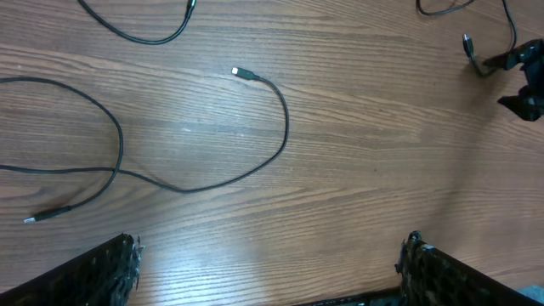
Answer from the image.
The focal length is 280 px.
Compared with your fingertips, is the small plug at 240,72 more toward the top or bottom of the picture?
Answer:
top
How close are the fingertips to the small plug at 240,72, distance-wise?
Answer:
13.6 in
